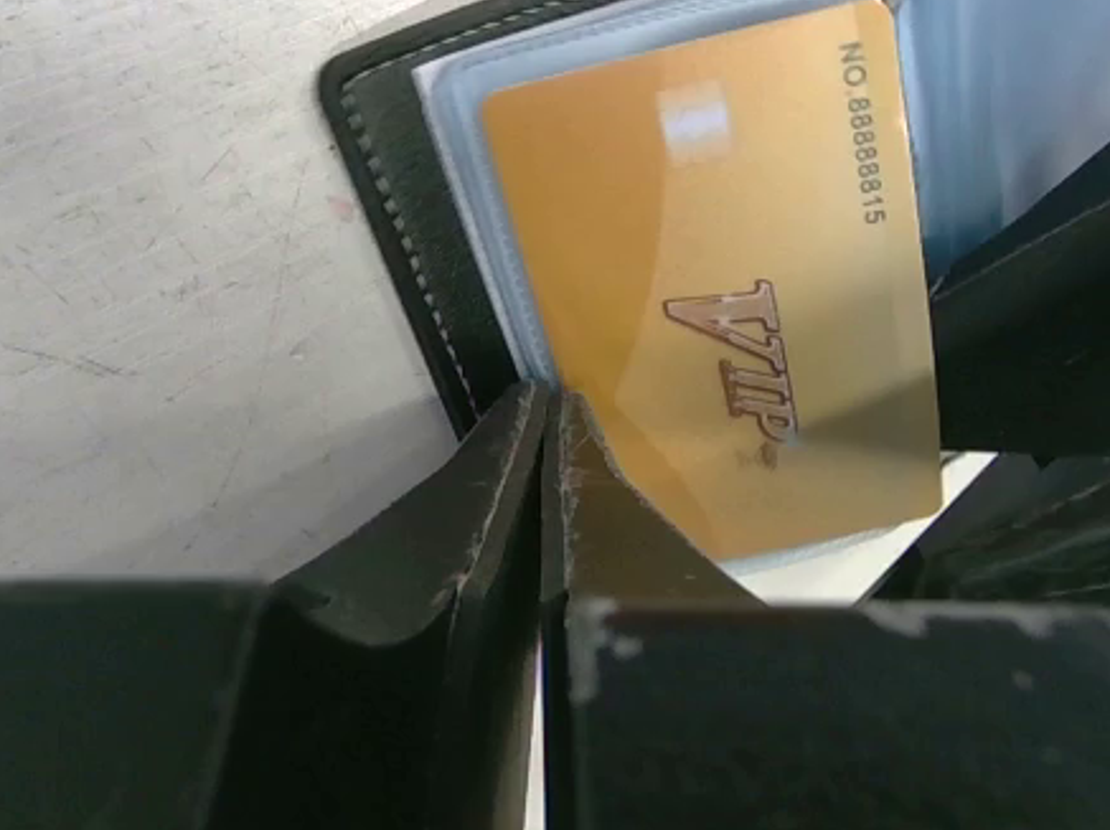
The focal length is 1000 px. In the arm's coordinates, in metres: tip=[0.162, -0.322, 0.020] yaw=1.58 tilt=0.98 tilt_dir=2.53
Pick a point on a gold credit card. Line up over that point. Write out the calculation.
Gold credit card: at (712, 272)
Going straight down, the gripper lands at: (518, 402)
Offset right in the picture: about 0.019 m
Offset up in the picture: about 0.021 m
Picture right, in the arm's axes = (cos(yaw), sin(yaw)) = (cos(1.58), sin(1.58)) = (-0.009, 1.000)
Picture up, in the arm's axes = (-sin(yaw), cos(yaw)) = (-1.000, -0.009)
Move = offset right * picture right + offset up * picture up = 0.019 * (-0.009, 1.000) + 0.021 * (-1.000, -0.009) = (-0.021, 0.019) m
New position = tip + move = (0.162, -0.322) + (-0.021, 0.019) = (0.141, -0.303) m
Distance to move = sqrt((-0.021)^2 + 0.019^2) = 0.028 m
Lined up before moving (within 0.02 m)? 0.028 >= 0.02, so no
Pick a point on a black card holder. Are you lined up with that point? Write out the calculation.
Black card holder: at (389, 173)
Going straight down, the gripper lands at: (518, 402)
Offset right in the picture: about -0.023 m
Offset up in the picture: about 0.035 m
Picture right, in the arm's axes = (cos(yaw), sin(yaw)) = (cos(1.58), sin(1.58)) = (-0.009, 1.000)
Picture up, in the arm's axes = (-sin(yaw), cos(yaw)) = (-1.000, -0.009)
Move = offset right * picture right + offset up * picture up = -0.023 * (-0.009, 1.000) + 0.035 * (-1.000, -0.009) = (-0.035, -0.023) m
New position = tip + move = (0.162, -0.322) + (-0.035, -0.023) = (0.127, -0.345) m
Distance to move = sqrt((-0.035)^2 + (-0.023)^2) = 0.042 m
Lined up (within 0.02 m)? 0.042 >= 0.02, so no
